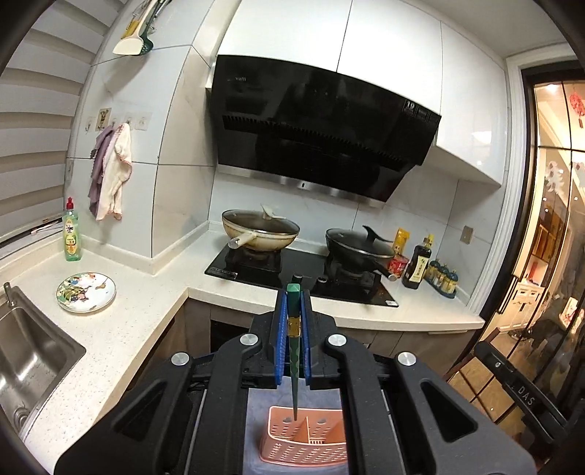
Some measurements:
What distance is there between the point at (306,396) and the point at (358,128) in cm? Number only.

87.2

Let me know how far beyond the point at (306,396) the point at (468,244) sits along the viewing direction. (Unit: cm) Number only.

56.5

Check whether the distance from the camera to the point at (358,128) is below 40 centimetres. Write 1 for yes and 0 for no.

0

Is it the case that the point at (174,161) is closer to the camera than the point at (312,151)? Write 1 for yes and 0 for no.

1

